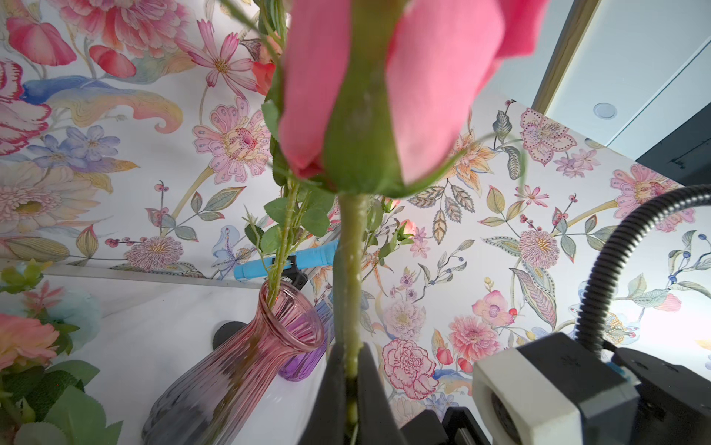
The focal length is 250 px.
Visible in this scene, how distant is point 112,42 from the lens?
27.8cm

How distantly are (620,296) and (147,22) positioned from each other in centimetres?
100.0

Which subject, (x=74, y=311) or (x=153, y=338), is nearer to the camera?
(x=74, y=311)

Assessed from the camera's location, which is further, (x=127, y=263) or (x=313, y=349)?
(x=127, y=263)

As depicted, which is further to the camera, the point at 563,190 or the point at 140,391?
the point at 563,190

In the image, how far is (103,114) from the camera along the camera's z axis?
30.8 centimetres

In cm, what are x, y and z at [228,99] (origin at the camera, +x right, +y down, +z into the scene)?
(-19.5, -17.2, 39.2)

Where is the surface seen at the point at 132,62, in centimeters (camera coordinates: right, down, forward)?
(-26.2, -17.3, 29.7)

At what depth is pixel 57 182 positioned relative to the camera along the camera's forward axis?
31.9 centimetres

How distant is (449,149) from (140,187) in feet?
1.559

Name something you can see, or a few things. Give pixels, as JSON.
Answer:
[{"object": "bloom", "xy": [385, 96]}]

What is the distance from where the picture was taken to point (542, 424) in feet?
0.282

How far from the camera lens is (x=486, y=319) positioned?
2.205 ft

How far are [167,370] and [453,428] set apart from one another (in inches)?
15.59

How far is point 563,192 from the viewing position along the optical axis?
688 millimetres

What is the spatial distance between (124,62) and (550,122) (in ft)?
3.217

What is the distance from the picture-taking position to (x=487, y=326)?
2.189 feet

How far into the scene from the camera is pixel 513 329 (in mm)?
646
